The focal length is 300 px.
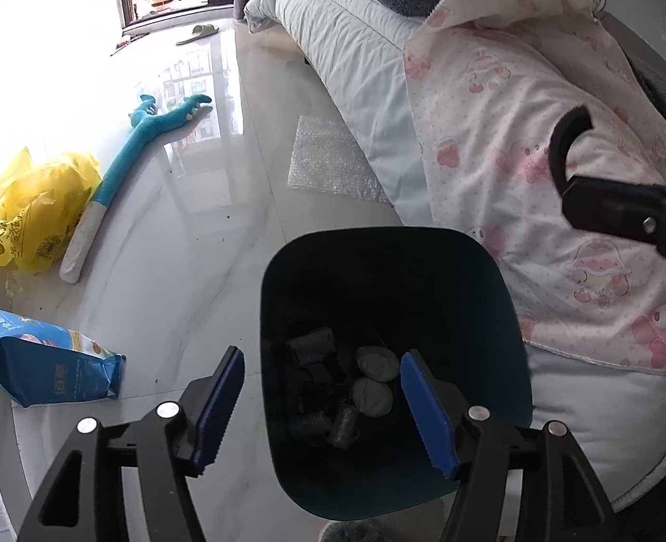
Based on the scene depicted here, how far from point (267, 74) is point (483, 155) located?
932 millimetres

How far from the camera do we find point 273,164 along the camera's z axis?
0.647 meters

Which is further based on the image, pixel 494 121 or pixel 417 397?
pixel 494 121

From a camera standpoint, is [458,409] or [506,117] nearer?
[458,409]

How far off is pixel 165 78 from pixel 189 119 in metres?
0.391

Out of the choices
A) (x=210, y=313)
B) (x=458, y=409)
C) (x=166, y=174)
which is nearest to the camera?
(x=458, y=409)

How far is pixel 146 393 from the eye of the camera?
1.272ft

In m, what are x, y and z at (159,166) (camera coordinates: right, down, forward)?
(-0.423, -0.260, 0.600)

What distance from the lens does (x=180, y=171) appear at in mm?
600

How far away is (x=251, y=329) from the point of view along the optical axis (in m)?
0.473

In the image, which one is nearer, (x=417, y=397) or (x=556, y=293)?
(x=417, y=397)

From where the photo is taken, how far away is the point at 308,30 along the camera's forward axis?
0.526 m

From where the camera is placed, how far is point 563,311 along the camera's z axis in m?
0.182

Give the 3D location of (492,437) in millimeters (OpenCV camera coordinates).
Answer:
(43, 44, 62)

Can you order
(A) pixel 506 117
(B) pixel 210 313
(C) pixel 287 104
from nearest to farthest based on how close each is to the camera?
(A) pixel 506 117
(B) pixel 210 313
(C) pixel 287 104

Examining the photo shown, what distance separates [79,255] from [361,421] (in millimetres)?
616

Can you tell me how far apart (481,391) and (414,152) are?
0.283m

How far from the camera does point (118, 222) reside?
516mm

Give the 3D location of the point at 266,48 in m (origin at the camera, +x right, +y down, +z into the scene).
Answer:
(-0.275, -0.956, 0.980)

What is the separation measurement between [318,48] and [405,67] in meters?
0.347

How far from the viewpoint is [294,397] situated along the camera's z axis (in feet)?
1.355

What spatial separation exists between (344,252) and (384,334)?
258mm

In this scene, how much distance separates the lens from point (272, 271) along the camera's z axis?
8.57 inches
